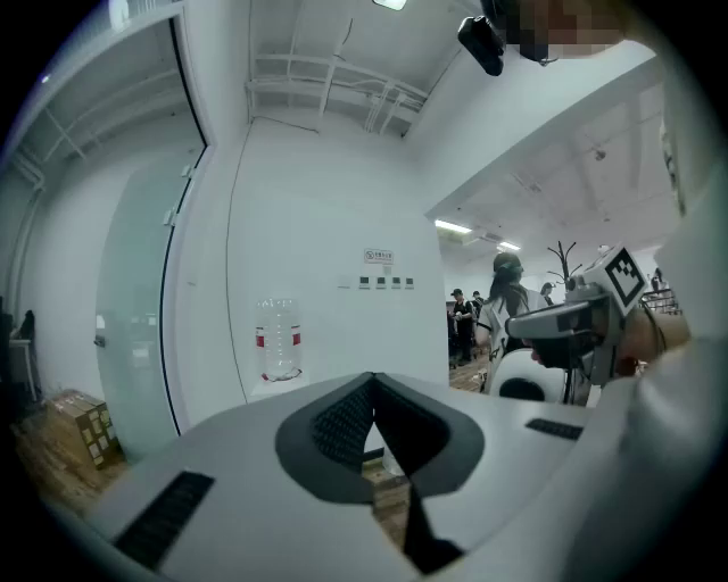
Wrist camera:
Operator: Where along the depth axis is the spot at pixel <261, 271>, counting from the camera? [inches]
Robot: 40.0 inches, roughly.
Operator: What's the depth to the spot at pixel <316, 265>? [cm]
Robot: Roughly 115.4 centimeters.
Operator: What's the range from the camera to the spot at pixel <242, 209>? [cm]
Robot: Roughly 100.4 centimeters.
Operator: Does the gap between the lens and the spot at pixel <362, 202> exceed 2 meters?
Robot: no
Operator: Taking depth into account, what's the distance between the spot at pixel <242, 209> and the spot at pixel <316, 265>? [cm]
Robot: About 68.7 centimeters.
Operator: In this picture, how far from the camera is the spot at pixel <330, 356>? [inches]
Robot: Somewhere near 43.6 inches.
